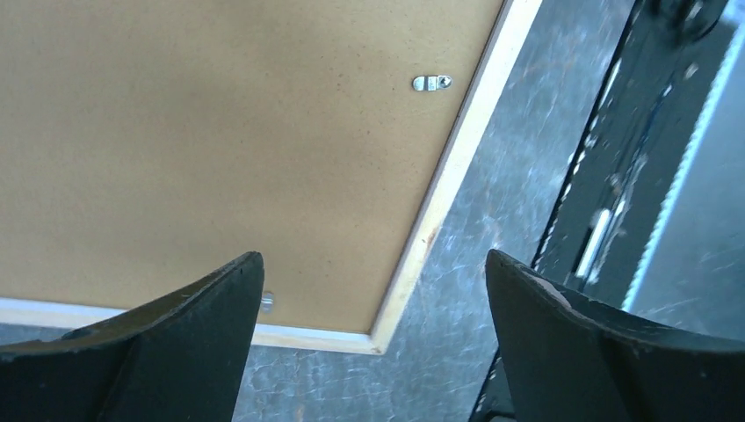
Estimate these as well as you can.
Lateral offset direction of the small silver metal clip at (436, 83) relative to the TCP: left or right? Answer in a sentence. To grasp the small silver metal clip at (436, 83), the jaws have to slide right.
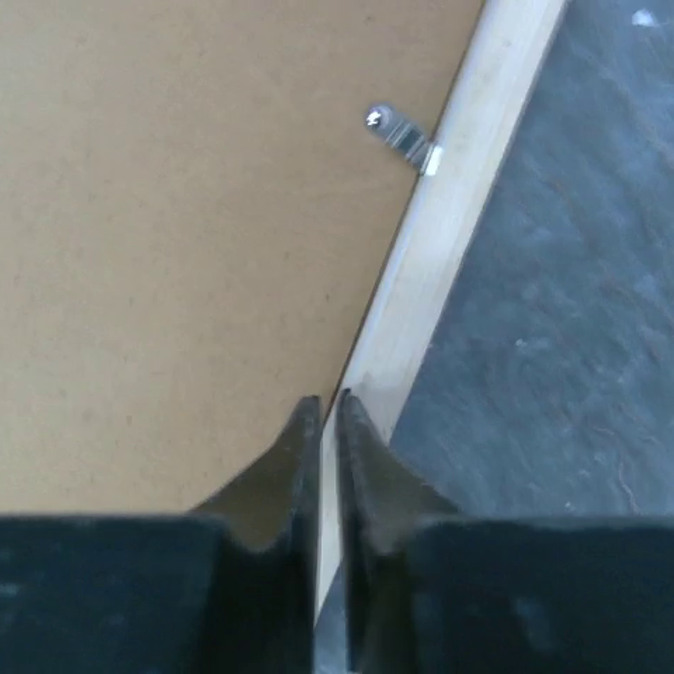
Lateral offset direction of the small silver metal clip at (386, 122) relative to the TCP: left or right? Answer in a sentence. To grasp the small silver metal clip at (386, 122), the jaws have to slide right.
